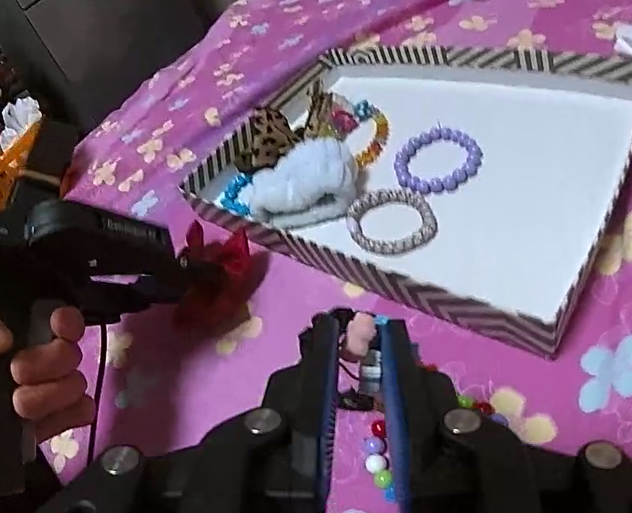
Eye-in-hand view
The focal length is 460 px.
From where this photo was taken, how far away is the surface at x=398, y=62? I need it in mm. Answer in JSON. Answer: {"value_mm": 410}
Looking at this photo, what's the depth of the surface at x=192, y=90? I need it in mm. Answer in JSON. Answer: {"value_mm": 689}
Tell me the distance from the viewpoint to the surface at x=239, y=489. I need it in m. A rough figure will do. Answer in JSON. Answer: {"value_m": 0.07}
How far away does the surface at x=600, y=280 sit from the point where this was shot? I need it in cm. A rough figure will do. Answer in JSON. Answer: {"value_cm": 21}
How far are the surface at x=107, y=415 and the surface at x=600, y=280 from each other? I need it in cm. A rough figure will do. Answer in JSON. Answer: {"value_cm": 33}
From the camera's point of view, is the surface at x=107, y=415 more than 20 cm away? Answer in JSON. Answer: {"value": true}
